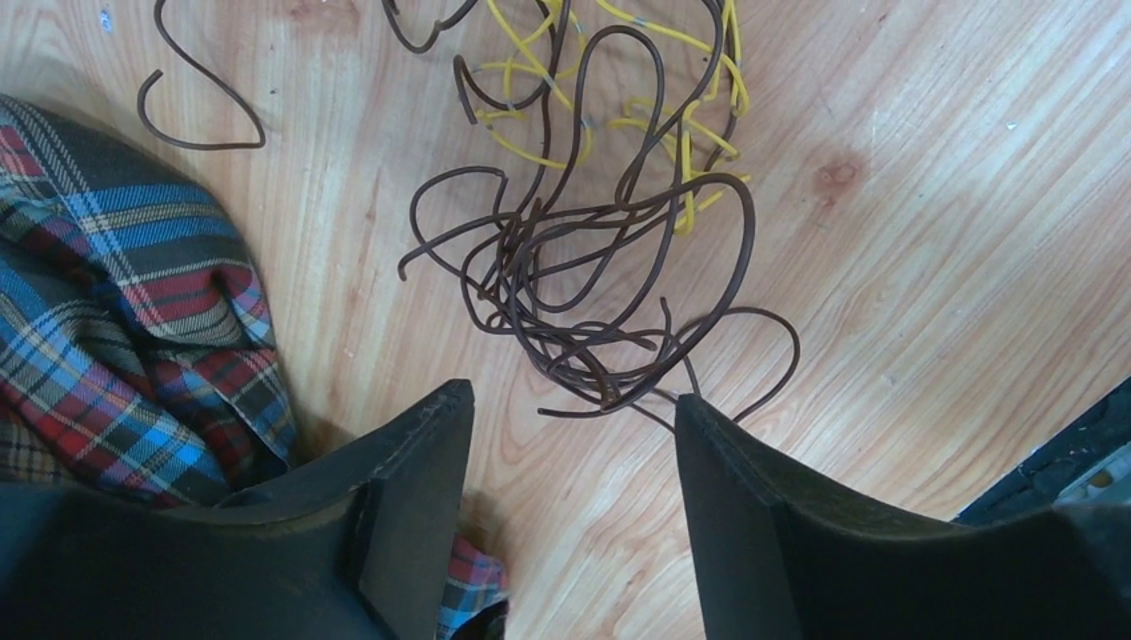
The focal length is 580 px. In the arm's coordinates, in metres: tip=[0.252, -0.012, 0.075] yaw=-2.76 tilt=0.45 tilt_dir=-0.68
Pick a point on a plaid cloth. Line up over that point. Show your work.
Plaid cloth: at (147, 416)
Spot straight below the gripper: (618, 295)
Offset right in the picture ≈ -0.163 m
Offset up in the picture ≈ -0.044 m
Picture right, in the arm's axes = (cos(yaw), sin(yaw)) = (cos(-2.76), sin(-2.76)) = (-0.928, -0.372)
Picture up, in the arm's axes = (-sin(yaw), cos(yaw)) = (0.372, -0.928)
Move = offset right · picture right + offset up · picture up = -0.163 · (-0.928, -0.372) + (-0.044) · (0.372, -0.928) = (0.135, 0.101) m
New position = tip + move = (0.252, -0.012) + (0.135, 0.101) = (0.387, 0.089) m
Distance to move = √(0.135² + 0.101²) = 0.169 m
Lined up already (within 0.02 m)? 0.169 ≥ 0.02, so no
